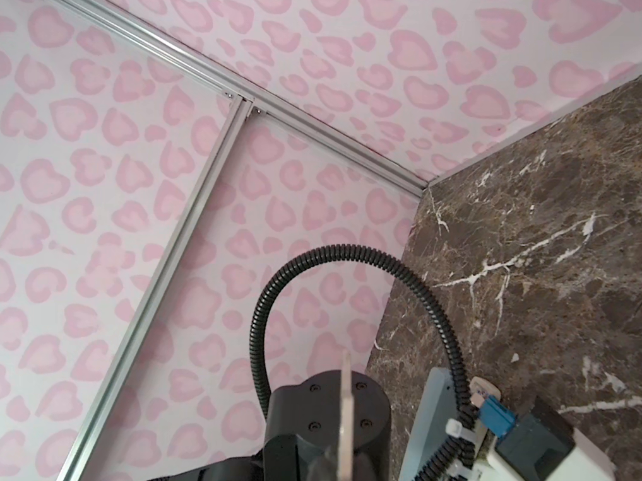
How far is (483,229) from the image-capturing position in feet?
1.915

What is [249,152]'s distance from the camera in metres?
0.838

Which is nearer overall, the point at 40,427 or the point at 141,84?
the point at 40,427

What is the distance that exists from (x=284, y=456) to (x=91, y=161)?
2.312 feet

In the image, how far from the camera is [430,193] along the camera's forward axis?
2.655 ft

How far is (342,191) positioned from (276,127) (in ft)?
0.591

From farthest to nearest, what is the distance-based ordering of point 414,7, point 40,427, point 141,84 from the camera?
point 141,84
point 40,427
point 414,7

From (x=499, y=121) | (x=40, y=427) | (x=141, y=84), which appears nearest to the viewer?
(x=499, y=121)

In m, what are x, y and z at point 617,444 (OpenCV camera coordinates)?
(0.216, 0.139, 0.299)

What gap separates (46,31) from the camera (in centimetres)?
77.2

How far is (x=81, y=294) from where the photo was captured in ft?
2.405

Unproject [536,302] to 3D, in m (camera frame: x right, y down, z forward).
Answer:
(0.225, 0.061, 0.430)

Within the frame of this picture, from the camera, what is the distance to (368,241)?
87.9cm

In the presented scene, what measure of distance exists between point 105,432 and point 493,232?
2.224 ft

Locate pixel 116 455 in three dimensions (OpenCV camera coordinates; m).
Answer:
(-0.335, 0.333, 0.715)

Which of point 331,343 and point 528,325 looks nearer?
point 528,325

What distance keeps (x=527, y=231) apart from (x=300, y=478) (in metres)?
0.389

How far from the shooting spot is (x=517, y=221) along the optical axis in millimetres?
517

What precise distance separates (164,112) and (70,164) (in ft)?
0.596

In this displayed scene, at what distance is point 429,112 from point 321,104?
0.693 feet

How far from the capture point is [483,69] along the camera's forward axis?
1.829 ft

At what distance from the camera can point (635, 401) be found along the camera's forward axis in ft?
0.983

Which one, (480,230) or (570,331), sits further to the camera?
(480,230)
